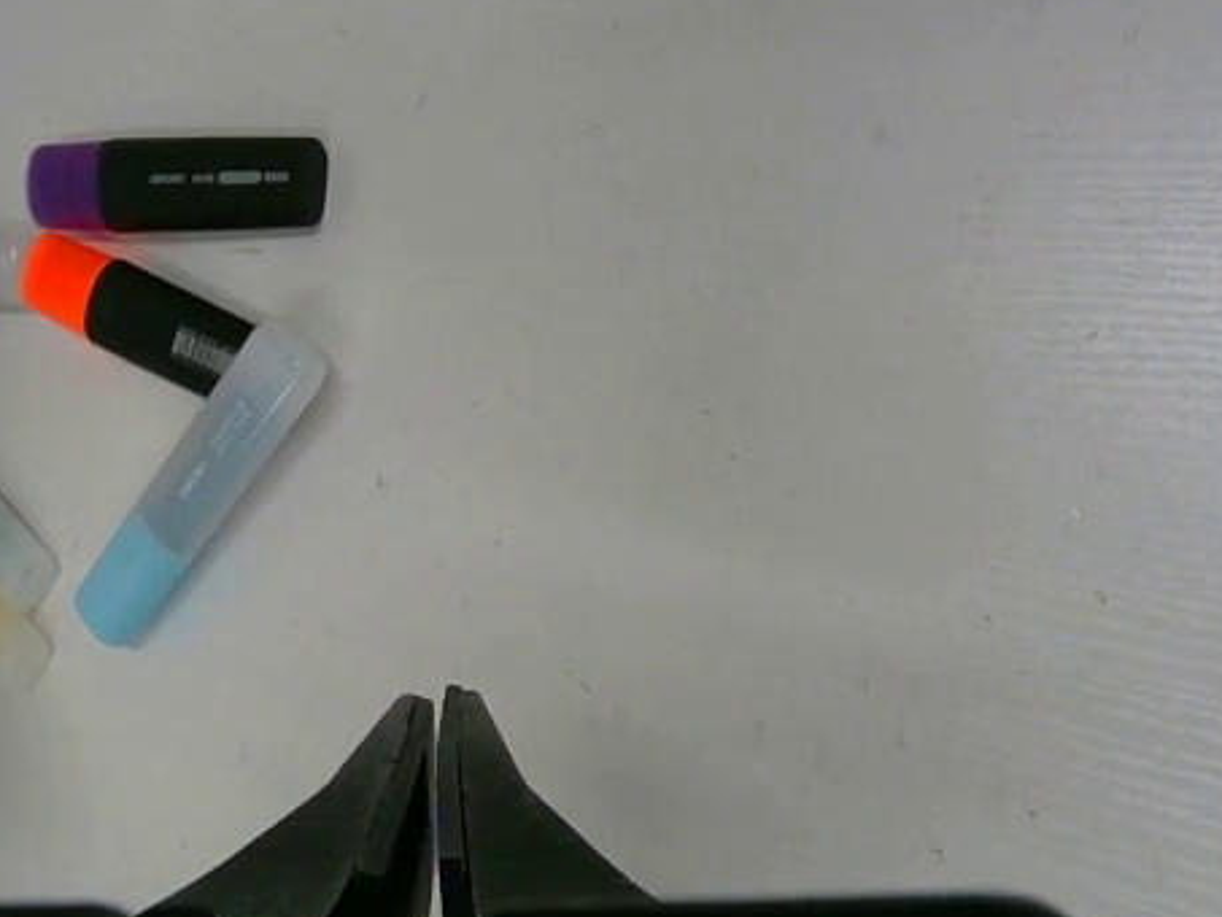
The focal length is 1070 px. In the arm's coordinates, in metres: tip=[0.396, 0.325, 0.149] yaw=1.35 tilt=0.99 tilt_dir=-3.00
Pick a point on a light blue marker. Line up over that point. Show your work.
Light blue marker: at (200, 486)
Spot straight below the gripper: (698, 666)
Gap right in the image ≈ -0.131 m
Gap up in the image ≈ 0.050 m
Image right, in the arm's axes = (cos(yaw), sin(yaw)) = (cos(1.35), sin(1.35)) = (0.219, 0.976)
Image up, in the arm's axes = (-sin(yaw), cos(yaw)) = (-0.976, 0.219)
Move = gap right × image right + gap up × image up = -0.131 × (0.219, 0.976) + 0.050 × (-0.976, 0.219) = (-0.077, -0.117) m
Goal = tip + move = (0.396, 0.325) + (-0.077, -0.117) = (0.319, 0.208) m
Distance to move = √((-0.077)² + (-0.117)²) = 0.140 m
Lined up to begin with (within 0.02 m)? 0.140 ≥ 0.02, so no
